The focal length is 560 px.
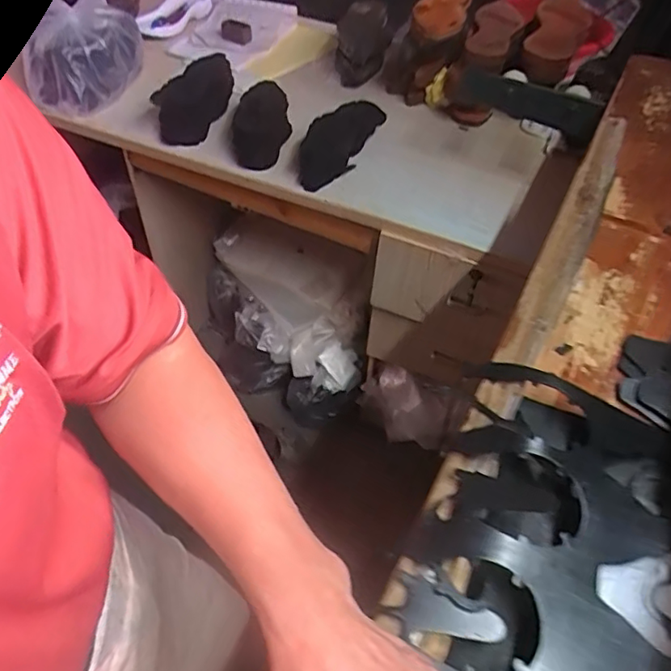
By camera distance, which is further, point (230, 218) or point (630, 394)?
point (230, 218)

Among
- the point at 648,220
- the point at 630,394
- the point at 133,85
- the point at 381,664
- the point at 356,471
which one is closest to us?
the point at 381,664

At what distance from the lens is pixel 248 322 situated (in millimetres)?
1458

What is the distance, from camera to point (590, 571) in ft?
1.21

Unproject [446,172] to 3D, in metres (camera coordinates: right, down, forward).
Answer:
(0.215, -0.315, 1.084)

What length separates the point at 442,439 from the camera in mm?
1315

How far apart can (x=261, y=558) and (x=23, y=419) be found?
14.1 cm

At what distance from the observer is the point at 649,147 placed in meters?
0.78

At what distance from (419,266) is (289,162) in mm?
308

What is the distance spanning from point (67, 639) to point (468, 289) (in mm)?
796

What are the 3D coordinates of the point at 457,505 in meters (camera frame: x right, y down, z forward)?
(0.085, 0.119, 0.392)

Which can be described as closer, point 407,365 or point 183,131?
point 183,131

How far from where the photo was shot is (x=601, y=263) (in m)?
0.62

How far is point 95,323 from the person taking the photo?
32.1cm

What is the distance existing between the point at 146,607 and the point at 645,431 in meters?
0.41

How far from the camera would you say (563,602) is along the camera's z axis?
13.89 inches

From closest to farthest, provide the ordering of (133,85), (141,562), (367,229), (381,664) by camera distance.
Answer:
(381,664)
(141,562)
(367,229)
(133,85)

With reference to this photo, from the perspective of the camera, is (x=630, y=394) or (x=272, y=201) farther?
(x=272, y=201)

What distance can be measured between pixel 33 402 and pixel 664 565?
1.307 ft

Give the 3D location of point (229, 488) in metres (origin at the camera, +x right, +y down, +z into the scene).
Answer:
(-0.062, 0.090, 0.330)

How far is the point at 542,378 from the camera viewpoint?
47.4 cm

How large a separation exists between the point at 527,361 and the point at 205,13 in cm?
141.4

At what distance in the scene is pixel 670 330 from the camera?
549 mm
